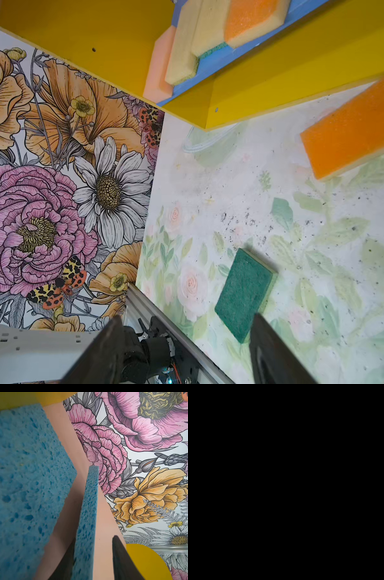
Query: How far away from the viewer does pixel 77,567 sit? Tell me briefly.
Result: Around 65 millimetres.
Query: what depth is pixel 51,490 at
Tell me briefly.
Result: It's 91 millimetres away.
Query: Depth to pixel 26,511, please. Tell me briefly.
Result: Somewhere near 68 millimetres.
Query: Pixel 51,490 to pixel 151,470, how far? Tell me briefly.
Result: roughly 362 millimetres
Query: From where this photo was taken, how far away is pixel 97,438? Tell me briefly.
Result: About 310 millimetres.
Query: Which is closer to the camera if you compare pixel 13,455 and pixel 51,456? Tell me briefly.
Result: It looks like pixel 13,455 is nearer.
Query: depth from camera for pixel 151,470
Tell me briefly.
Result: Somewhere near 359 millimetres.
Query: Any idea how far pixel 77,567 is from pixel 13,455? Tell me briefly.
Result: ~75 millimetres
